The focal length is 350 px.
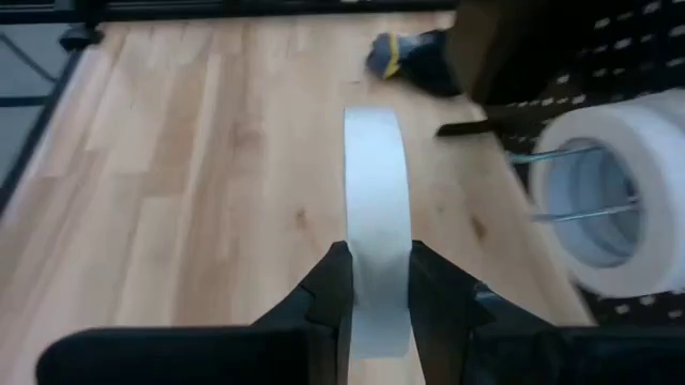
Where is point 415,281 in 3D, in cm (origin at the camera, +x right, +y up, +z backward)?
(1.8, -2.2, -8.7)

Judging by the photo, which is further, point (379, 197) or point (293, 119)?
point (293, 119)

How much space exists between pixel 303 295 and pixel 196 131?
0.42m

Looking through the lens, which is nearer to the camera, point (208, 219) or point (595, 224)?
point (595, 224)

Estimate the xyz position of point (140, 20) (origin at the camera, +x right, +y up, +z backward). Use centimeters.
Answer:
(-33.0, 28.3, -55.9)

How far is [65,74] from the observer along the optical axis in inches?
19.20

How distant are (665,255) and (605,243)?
0.153 feet

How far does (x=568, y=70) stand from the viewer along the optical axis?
0.29 meters

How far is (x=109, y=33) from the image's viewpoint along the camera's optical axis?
53.9 cm

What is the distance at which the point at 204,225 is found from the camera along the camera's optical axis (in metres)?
0.36

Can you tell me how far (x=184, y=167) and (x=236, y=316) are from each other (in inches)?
7.46

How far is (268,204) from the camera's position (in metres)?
0.38

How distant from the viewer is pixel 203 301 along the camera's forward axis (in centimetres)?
32.2

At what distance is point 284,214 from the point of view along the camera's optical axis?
1.226 feet

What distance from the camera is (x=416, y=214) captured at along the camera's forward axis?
0.38m

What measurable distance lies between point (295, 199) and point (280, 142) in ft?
0.28

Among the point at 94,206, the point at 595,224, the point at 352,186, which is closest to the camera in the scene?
the point at 352,186
